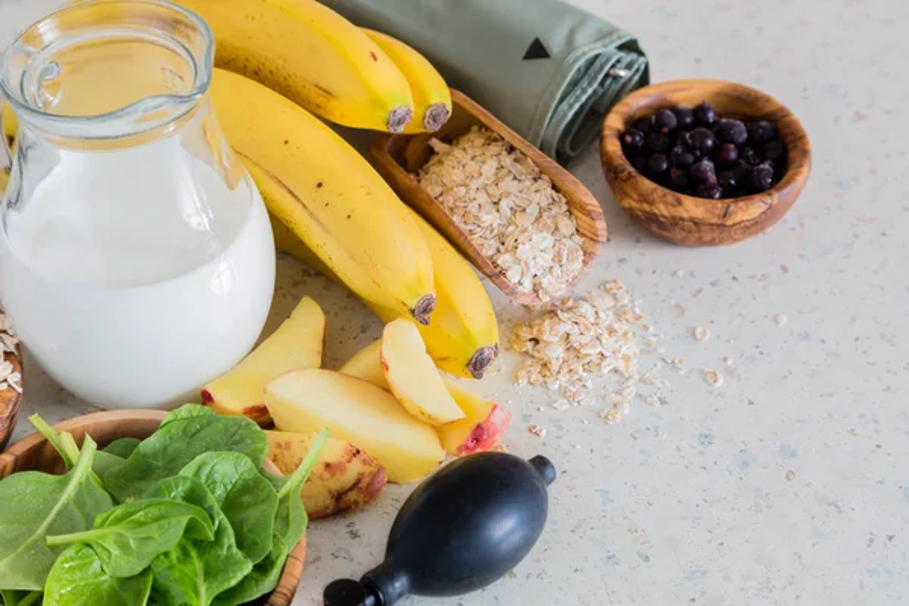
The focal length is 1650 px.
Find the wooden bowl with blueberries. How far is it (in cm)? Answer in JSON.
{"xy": [705, 159], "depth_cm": 83.8}
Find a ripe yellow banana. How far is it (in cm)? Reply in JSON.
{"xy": [326, 194], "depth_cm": 77.2}
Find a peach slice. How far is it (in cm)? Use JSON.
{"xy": [355, 420], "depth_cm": 73.2}
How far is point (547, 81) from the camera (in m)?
0.848
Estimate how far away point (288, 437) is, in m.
0.715
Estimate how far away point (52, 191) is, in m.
0.710
